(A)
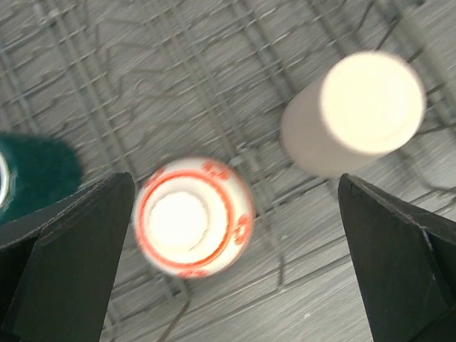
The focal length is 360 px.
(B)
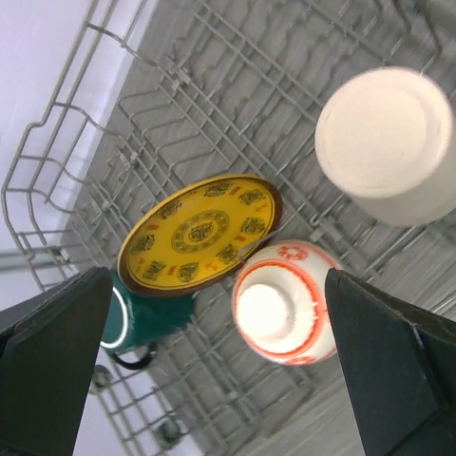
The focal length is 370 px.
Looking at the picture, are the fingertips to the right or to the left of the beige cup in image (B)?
left

